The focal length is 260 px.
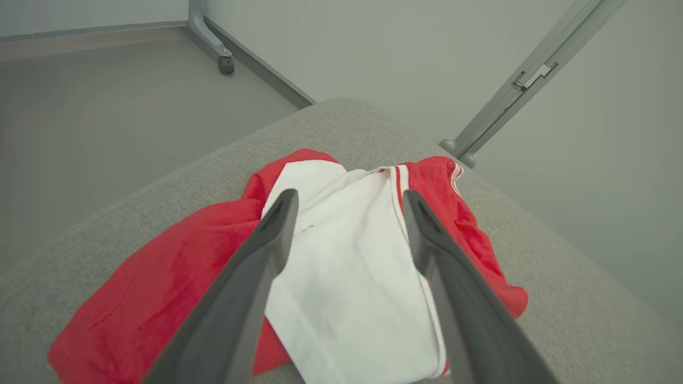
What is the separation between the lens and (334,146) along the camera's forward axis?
0.29m
